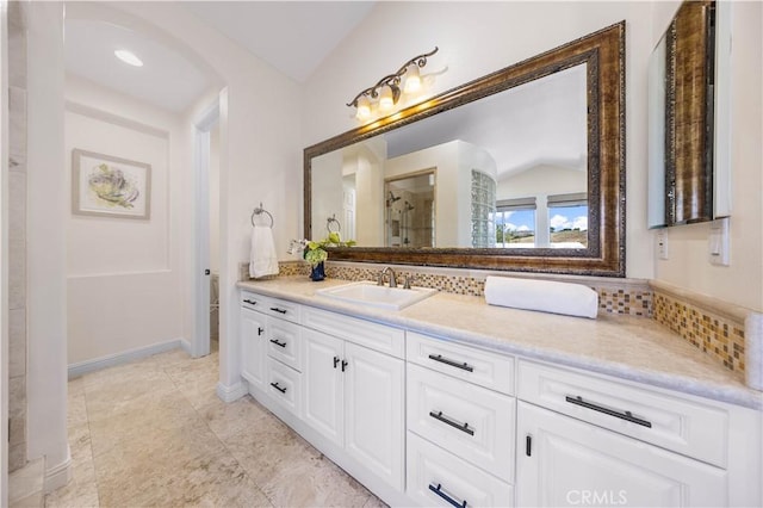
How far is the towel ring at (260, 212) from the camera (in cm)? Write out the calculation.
Edge pixels: (260, 202), (272, 228)
Real size ≈ 23.1 cm
Size in pixels = √((272 − 260)² + (228 − 202)²) = 29 px
Focal length ≈ 270 px
Depth = focal length × real size ÷ size in pixels = 270 × 23.1 ÷ 29 = 215.1 cm
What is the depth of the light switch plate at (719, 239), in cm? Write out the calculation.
Edge pixels: (719, 218), (719, 265)
Real size ≈ 12.7 cm
Size in pixels = 265 − 218 = 47 px
Depth = focal length × real size ÷ size in pixels = 270 × 12.7 ÷ 47 = 73.0 cm
